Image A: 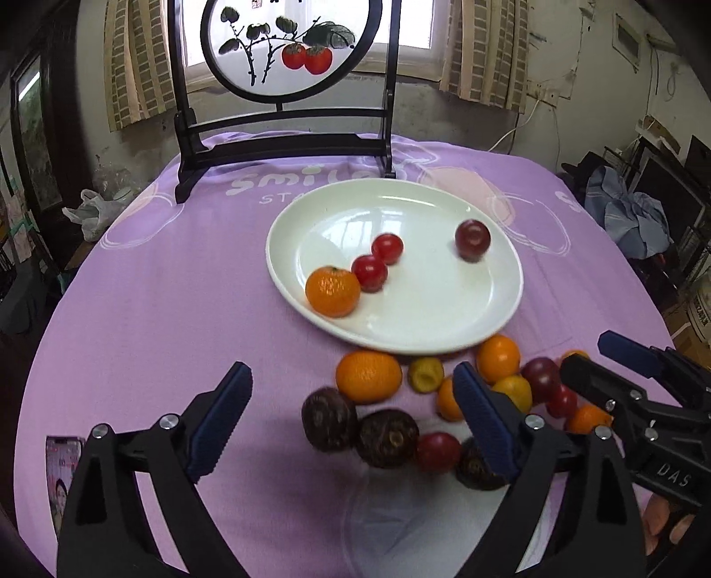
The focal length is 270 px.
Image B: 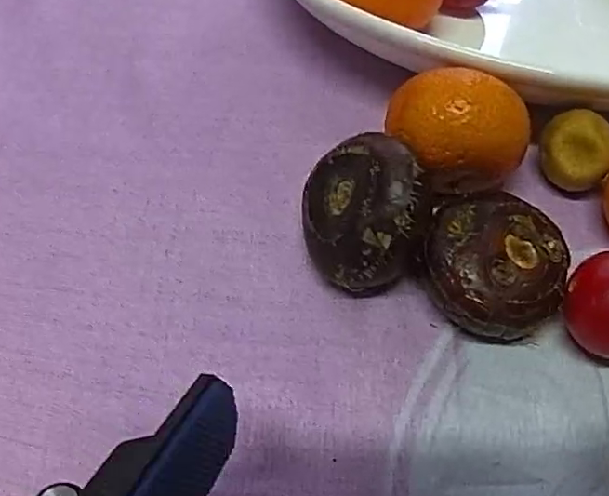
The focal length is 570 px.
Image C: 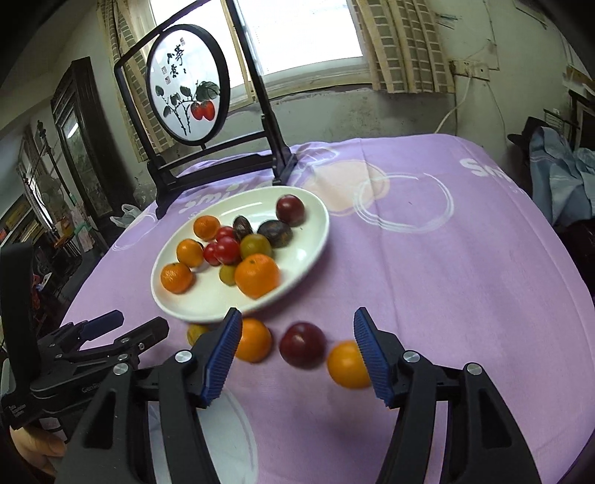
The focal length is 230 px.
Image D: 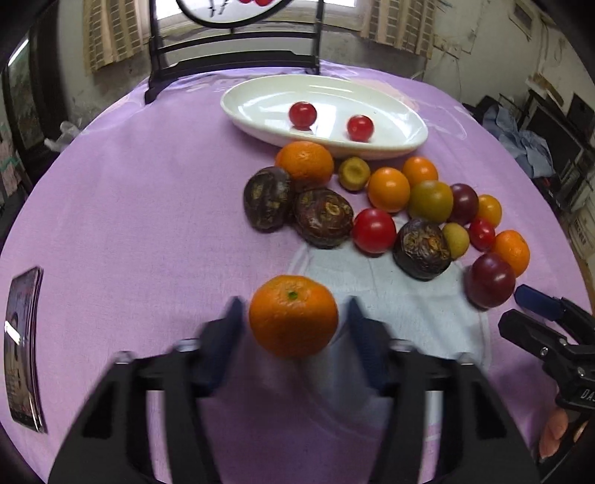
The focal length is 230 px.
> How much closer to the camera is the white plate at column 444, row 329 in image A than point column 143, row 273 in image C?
4.8 inches
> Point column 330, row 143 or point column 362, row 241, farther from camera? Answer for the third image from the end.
point column 330, row 143
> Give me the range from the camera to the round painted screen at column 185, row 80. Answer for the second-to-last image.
12.6 inches
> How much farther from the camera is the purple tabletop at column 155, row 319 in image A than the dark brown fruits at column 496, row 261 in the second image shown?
3.0 inches
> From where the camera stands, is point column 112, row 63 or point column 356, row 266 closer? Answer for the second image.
point column 356, row 266
